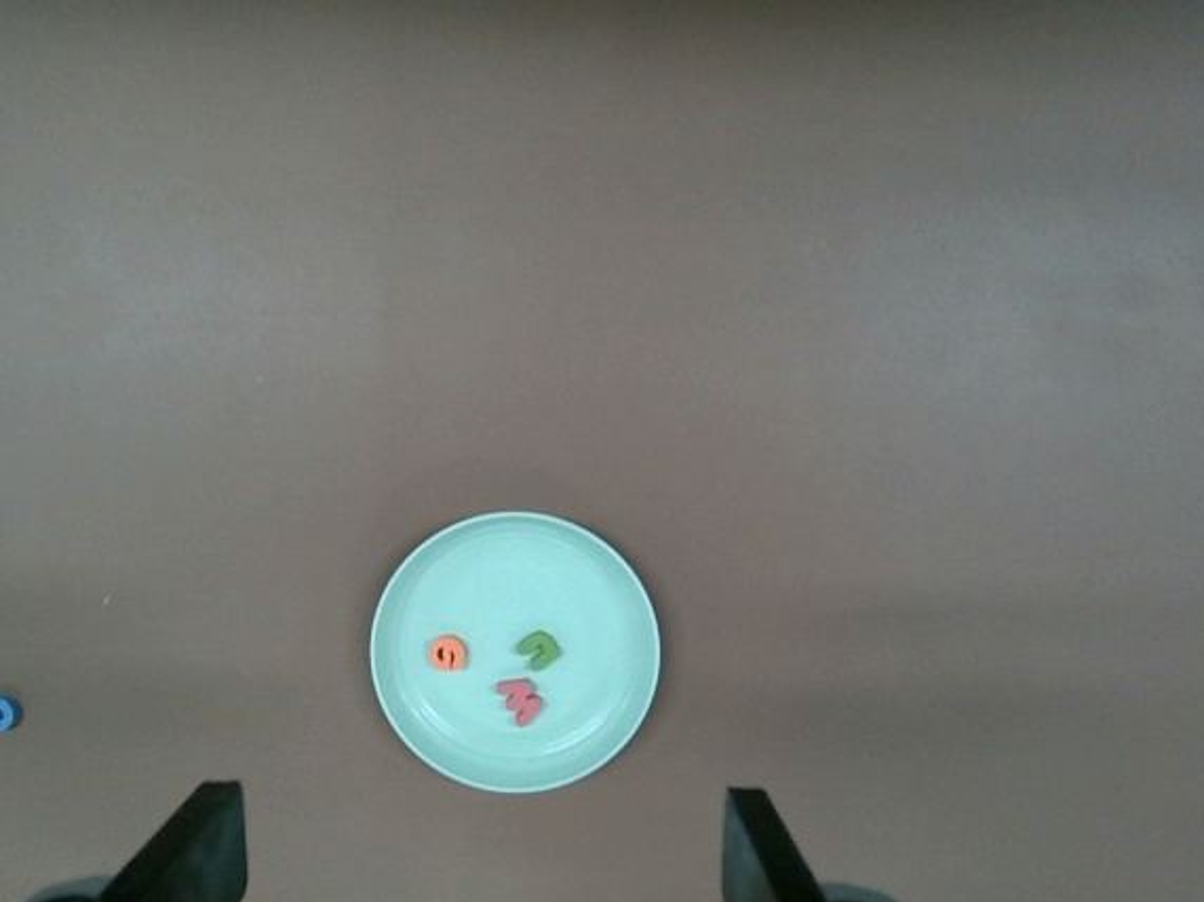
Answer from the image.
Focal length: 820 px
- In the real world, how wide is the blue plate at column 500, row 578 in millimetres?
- It measures about 198 millimeters.
